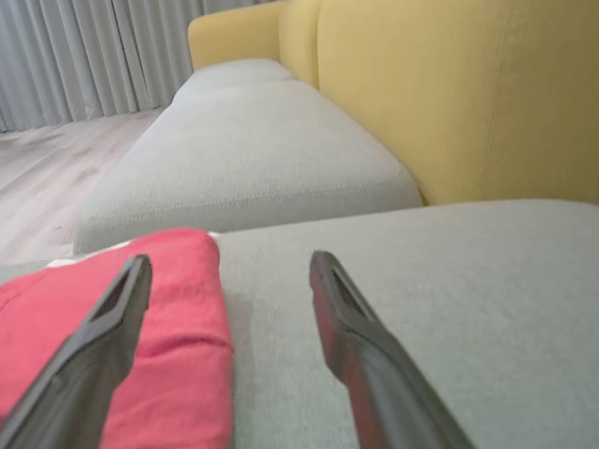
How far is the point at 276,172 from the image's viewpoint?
62.0cm

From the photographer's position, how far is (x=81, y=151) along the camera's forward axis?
2.292m

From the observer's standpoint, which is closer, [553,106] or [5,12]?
[553,106]

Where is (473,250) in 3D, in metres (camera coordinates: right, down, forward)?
(0.139, 0.021, 0.351)

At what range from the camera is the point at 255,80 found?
159.2cm

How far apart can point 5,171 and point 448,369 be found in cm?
259.4

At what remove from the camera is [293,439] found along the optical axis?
0.620 feet

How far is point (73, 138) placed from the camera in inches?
105.27

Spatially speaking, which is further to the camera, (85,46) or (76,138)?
(85,46)

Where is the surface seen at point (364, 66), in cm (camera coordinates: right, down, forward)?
(14.2, -35.1, 92.4)

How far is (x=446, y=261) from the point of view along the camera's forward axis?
0.333 m

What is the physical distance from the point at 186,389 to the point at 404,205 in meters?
0.506

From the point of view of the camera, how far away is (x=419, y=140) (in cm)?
67.9

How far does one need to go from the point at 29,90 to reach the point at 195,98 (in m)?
2.851

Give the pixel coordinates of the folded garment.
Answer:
(49, 339)

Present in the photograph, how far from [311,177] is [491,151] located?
232mm

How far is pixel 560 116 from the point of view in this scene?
20.28 inches
